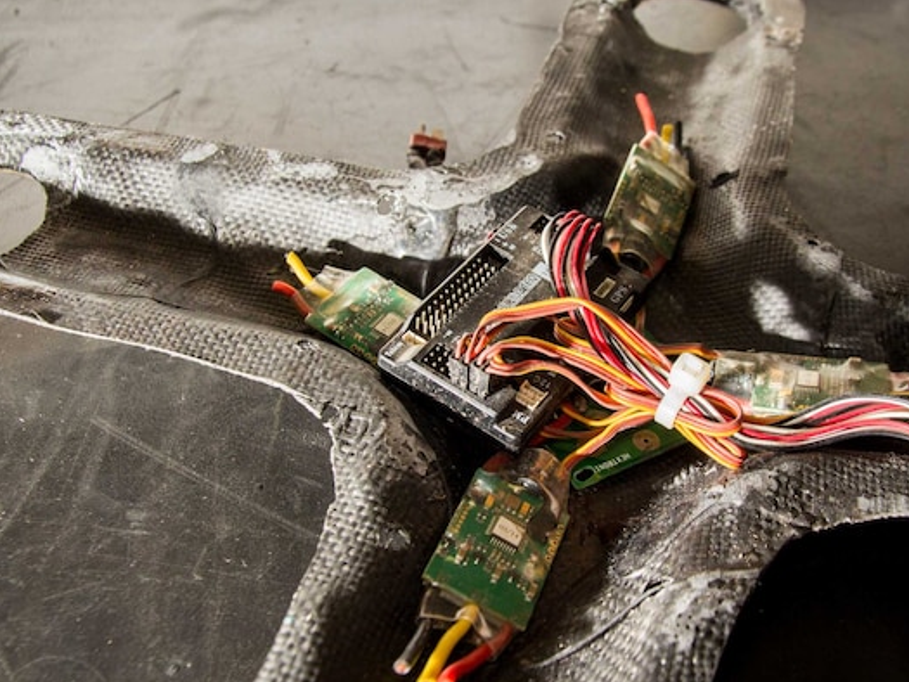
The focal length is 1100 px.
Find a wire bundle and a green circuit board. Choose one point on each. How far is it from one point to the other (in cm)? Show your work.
Wire bundle: at (733, 419), depth ~ 24.7 cm
Green circuit board: at (499, 544), depth ~ 24.7 cm
Difference across the image ~ 6.0 cm
Depth difference = 24.7 - 24.7 = 0.0 cm
Straight-line distance = sqrt(difference across the image**2 + depth difference**2) = sqrt(6.0**2 + 0.0**2) = 6.0 cm
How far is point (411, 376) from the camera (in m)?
0.26
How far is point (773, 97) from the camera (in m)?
0.35
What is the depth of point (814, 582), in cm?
25.1
